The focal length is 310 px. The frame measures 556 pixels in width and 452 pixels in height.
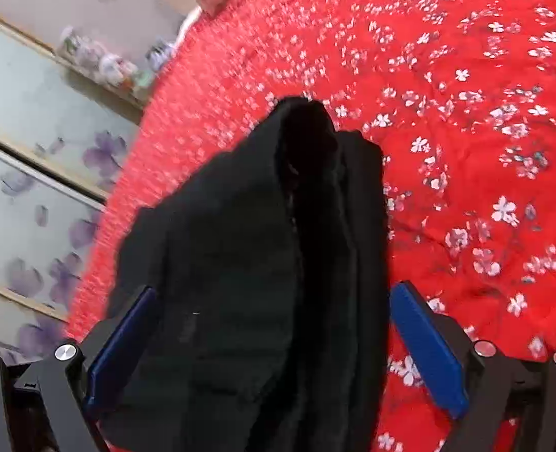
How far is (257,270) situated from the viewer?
0.454 feet

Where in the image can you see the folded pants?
(266, 316)

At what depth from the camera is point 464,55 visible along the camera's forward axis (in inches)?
5.21

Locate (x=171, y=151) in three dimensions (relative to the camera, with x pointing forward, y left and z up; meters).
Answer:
(0.505, 0.186, 0.127)

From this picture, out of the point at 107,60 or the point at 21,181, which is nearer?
the point at 21,181

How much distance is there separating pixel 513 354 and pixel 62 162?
6.895ft

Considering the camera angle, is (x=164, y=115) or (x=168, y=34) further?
(x=168, y=34)

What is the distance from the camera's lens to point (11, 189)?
126.6 cm

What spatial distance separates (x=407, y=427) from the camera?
9.0 cm

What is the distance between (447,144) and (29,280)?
1801 millimetres

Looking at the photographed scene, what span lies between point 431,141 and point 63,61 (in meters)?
2.476

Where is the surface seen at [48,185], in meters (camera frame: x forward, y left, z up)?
(1.463, 1.362, 0.214)

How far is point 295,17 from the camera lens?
35.0cm

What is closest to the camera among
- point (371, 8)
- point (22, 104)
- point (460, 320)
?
point (460, 320)

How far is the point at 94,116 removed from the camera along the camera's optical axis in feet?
5.954

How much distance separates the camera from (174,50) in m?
1.133

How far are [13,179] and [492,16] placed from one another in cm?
203.5

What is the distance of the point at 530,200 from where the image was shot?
0.088 metres
